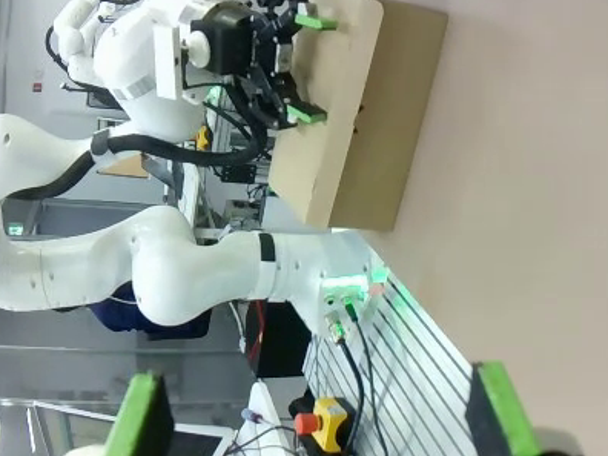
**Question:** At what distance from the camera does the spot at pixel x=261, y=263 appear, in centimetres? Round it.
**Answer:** 87 centimetres

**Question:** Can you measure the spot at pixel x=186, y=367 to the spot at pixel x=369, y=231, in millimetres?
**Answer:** 3283 millimetres

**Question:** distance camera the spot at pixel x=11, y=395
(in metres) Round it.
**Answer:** 3.06 metres

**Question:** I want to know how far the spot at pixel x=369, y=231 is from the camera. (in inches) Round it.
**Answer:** 26 inches

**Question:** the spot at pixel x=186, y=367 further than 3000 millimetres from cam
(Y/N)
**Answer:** Y

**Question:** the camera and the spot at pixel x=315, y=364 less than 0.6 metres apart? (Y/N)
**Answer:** N

